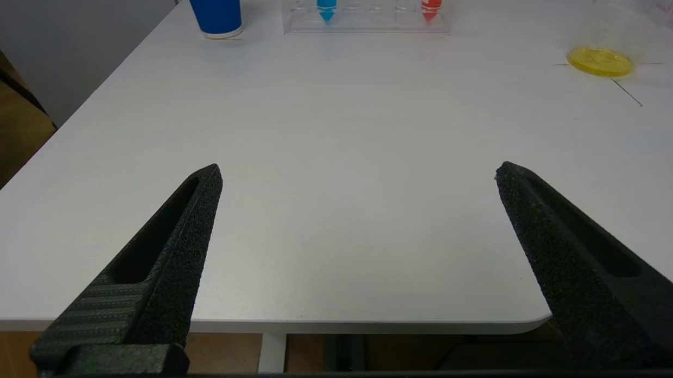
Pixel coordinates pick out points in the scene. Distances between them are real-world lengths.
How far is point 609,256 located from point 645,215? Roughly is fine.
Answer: around 26 centimetres
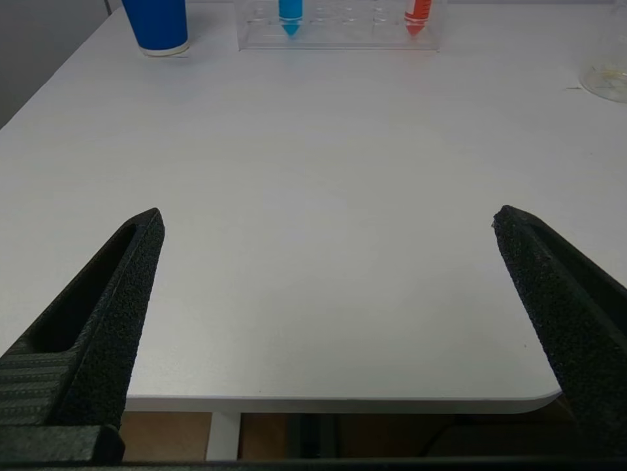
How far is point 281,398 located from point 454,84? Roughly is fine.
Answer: around 37 centimetres
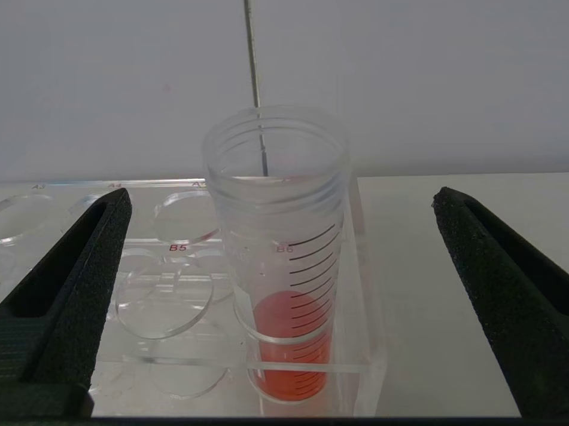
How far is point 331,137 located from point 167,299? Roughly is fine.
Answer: around 15 centimetres
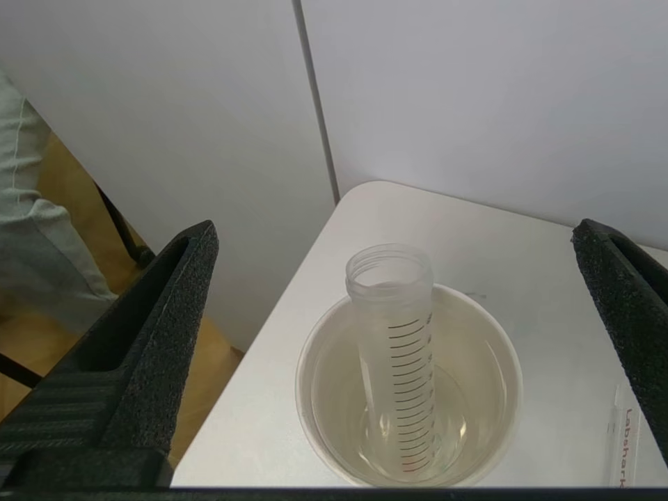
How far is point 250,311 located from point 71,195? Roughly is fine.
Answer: around 111 centimetres
